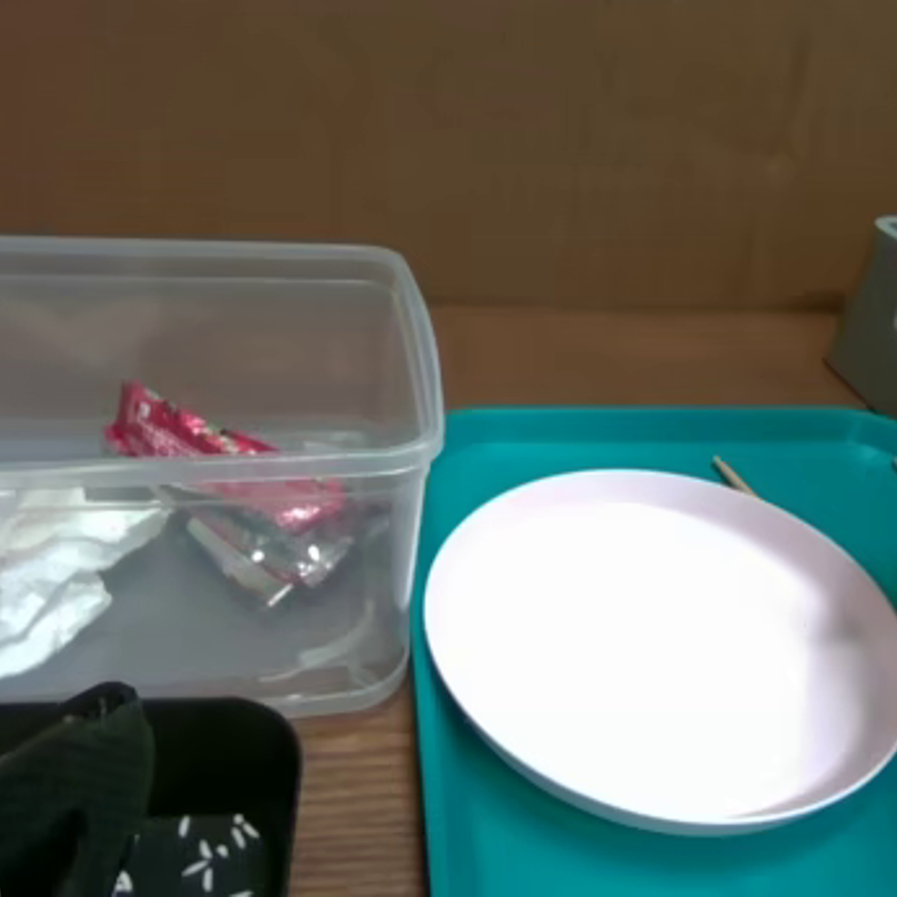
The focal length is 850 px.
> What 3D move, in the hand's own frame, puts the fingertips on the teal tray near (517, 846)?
0.5 in to the left, 6.0 in down, 4.1 in forward
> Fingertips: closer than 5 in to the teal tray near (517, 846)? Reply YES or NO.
NO
